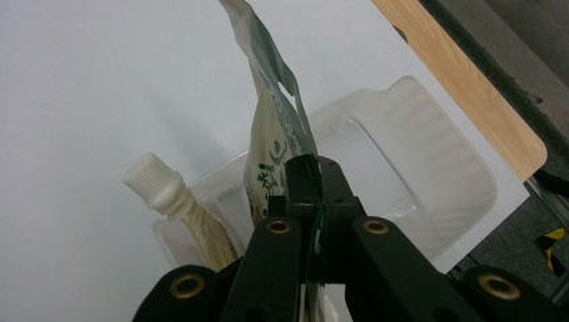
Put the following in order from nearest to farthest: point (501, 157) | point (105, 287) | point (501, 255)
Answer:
point (105, 287), point (501, 157), point (501, 255)

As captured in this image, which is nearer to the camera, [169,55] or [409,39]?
[169,55]

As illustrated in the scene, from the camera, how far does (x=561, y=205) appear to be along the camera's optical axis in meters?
1.06

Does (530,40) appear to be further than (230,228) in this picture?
Yes

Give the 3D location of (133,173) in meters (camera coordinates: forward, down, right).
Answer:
(0.114, 0.005, -0.059)

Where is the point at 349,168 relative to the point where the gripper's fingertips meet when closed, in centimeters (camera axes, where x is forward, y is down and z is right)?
(19.6, 0.2, 6.0)

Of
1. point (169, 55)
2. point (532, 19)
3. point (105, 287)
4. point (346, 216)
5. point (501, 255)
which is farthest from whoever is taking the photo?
point (532, 19)

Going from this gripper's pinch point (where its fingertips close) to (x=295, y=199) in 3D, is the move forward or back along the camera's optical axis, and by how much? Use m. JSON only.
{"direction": "back", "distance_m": 0.027}

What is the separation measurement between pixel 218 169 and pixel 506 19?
1556 millimetres

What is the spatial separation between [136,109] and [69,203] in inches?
4.19

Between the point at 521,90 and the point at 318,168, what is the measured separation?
1.46 meters

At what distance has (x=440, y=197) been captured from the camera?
0.28 m

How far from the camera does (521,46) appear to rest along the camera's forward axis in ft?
4.04

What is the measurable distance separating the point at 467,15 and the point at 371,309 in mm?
1554

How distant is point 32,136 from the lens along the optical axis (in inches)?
10.81

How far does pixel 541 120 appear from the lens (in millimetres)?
1136

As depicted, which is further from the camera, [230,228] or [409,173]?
[409,173]

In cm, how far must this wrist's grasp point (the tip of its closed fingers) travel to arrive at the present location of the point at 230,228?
17.8

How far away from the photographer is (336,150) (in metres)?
0.31

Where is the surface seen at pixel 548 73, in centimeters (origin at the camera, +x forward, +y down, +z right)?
(120.6, -36.5, 109.9)

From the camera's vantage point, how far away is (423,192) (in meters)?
0.30

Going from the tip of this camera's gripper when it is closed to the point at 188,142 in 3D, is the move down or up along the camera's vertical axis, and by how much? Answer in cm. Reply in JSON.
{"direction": "up", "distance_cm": 2.4}

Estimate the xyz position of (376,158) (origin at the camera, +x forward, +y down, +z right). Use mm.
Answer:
(315, -2, 100)

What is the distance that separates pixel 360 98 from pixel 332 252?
23.0 centimetres

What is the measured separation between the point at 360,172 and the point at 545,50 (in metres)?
1.48

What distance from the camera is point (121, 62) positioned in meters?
0.31

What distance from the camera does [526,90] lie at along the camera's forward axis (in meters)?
1.17
